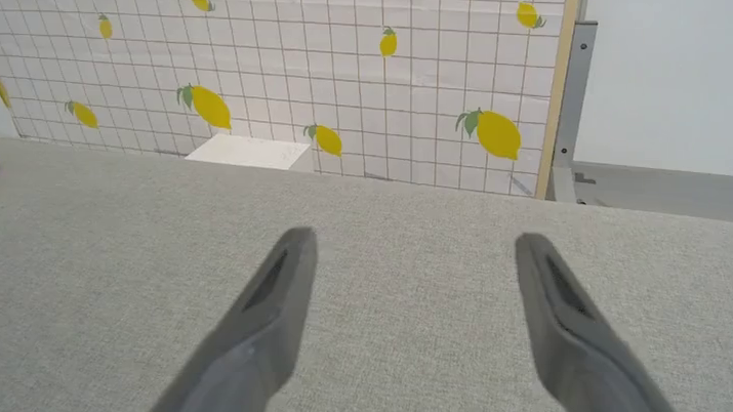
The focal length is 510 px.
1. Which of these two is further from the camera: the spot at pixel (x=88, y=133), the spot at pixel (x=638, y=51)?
the spot at pixel (x=88, y=133)
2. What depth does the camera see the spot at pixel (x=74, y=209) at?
42.7 centimetres
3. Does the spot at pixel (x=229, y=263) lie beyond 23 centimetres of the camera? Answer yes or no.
yes
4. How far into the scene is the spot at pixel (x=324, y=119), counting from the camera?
100.2 centimetres
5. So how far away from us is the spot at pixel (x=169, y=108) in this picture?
109.8 centimetres
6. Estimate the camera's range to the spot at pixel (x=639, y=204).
108.6 centimetres
